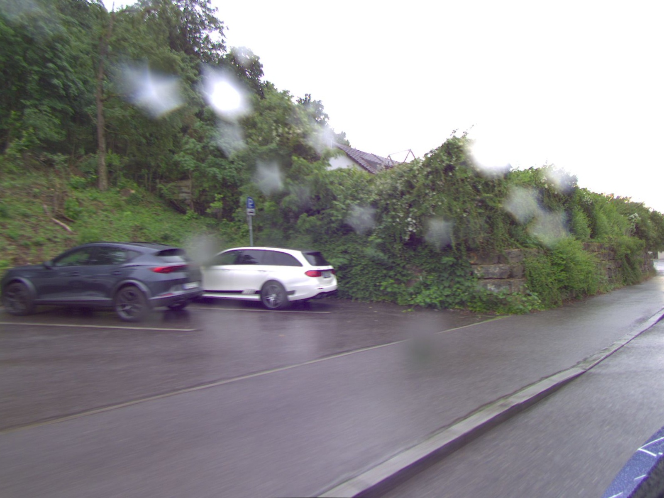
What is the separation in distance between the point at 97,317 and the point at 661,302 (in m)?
13.9

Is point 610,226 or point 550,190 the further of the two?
point 610,226

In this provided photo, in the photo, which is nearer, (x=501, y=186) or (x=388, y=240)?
(x=501, y=186)

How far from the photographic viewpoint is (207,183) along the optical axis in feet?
61.2

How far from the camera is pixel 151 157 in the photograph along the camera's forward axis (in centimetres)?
2376

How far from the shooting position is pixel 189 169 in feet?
66.3

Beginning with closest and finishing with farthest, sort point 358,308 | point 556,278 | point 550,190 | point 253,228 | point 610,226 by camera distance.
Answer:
point 358,308 → point 556,278 → point 550,190 → point 253,228 → point 610,226

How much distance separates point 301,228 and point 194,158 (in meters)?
9.14

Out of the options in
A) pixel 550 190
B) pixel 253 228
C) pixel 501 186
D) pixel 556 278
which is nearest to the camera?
pixel 501 186

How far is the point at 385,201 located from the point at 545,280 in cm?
471

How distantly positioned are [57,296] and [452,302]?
29.4 ft

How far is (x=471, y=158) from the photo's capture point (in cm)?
1091

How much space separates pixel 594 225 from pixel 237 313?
56.2 feet

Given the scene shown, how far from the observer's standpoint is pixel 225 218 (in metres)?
18.4

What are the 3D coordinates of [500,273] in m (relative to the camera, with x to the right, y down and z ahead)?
(4.20, 0.59, 10.39)

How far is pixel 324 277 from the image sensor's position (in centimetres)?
1002

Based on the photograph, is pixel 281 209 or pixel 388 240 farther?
pixel 281 209

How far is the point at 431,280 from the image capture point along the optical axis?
1092 cm

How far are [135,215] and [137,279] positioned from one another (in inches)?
460

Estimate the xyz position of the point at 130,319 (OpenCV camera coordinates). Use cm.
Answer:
(-389, 131, 787)

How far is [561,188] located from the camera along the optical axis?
1389cm

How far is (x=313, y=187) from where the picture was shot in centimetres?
1320

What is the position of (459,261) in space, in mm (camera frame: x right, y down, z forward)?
(3373, 307, 11001)
